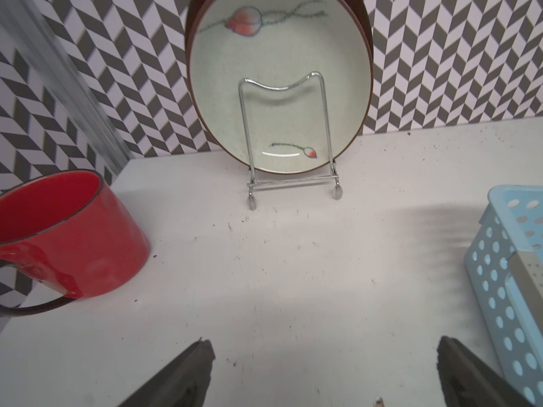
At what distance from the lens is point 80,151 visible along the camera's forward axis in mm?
411

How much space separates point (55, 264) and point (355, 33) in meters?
0.32

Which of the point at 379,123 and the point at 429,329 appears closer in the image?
the point at 429,329

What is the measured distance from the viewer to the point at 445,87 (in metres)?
0.38

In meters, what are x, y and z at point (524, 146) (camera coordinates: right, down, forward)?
(0.427, -0.092, 0.331)

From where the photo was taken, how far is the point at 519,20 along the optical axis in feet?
1.03

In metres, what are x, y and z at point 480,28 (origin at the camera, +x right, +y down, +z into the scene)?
(0.325, -0.257, 0.324)

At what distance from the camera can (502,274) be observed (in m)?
0.14

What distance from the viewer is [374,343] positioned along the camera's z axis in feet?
0.57

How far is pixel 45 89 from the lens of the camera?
0.37 meters

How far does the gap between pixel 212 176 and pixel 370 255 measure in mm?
265

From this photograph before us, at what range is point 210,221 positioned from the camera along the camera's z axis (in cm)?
30.6

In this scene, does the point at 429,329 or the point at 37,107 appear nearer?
the point at 429,329

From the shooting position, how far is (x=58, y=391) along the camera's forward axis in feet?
0.66

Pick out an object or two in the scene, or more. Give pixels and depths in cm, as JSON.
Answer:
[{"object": "cream plate", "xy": [282, 58], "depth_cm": 23.6}, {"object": "red mug", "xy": [58, 239], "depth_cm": 20.4}]

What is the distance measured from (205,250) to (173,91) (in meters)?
0.26

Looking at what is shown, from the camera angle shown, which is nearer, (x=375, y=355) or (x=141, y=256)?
(x=375, y=355)

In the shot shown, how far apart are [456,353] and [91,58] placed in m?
0.49
